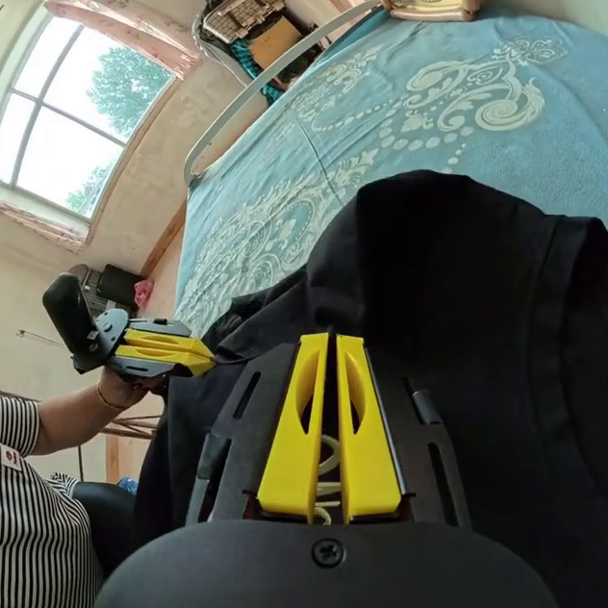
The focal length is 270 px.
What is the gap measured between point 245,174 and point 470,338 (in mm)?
619

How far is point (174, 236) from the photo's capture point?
11.649 ft

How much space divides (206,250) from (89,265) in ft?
13.734

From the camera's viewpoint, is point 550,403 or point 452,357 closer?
point 550,403

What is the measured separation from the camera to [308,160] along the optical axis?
438mm

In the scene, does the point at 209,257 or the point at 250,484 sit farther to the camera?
the point at 209,257

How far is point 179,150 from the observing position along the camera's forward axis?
2772 mm

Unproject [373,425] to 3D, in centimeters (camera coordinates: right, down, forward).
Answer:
(2.0, 3.5, 7.2)

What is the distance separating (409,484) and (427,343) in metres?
0.131

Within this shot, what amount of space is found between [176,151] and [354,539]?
363.9 cm

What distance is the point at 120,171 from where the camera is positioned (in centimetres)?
274.6

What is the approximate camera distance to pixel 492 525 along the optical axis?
92mm

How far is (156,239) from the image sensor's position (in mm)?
3549

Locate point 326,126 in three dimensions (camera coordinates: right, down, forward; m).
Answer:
(0.035, -0.331, 0.451)

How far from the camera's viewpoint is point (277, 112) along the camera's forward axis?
667 mm

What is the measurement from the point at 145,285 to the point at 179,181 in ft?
4.644

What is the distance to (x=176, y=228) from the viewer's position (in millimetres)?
3522

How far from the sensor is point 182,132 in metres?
2.605

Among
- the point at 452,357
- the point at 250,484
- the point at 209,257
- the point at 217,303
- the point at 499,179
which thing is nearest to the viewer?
the point at 250,484

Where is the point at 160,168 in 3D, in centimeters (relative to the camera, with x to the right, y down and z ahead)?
(-175.3, -168.5, 288.8)

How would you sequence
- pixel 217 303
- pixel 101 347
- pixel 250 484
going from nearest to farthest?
pixel 250 484, pixel 101 347, pixel 217 303

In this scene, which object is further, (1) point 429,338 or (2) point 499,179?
(2) point 499,179

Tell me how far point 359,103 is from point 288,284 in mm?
384
